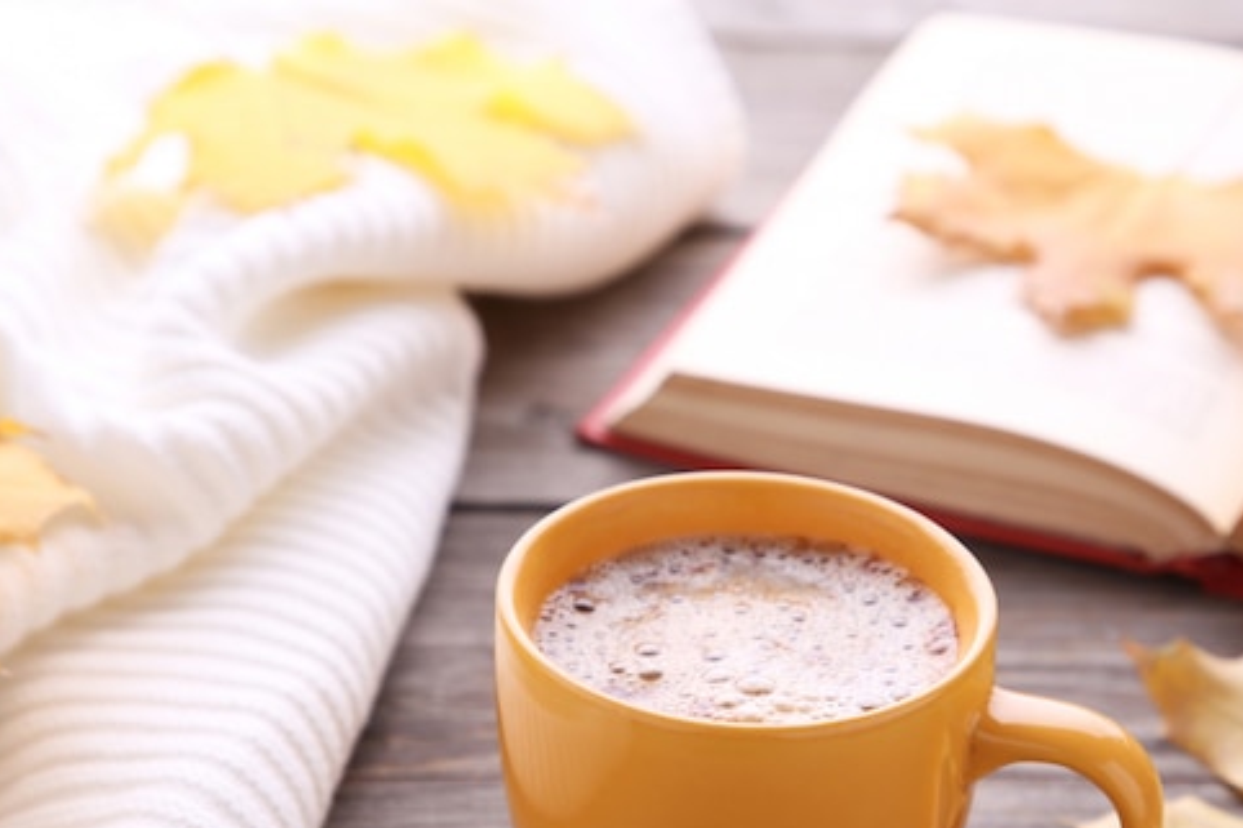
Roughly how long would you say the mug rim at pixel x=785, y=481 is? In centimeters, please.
Around 8.2 centimeters long.
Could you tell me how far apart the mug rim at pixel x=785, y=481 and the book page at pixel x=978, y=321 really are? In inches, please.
It comes to 7.3 inches.
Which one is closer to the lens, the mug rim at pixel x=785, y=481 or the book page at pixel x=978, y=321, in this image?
The closer one is the mug rim.
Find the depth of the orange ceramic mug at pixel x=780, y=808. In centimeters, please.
I'd estimate 45.1 centimeters.
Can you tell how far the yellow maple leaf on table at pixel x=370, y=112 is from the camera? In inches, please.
27.5 inches, roughly.
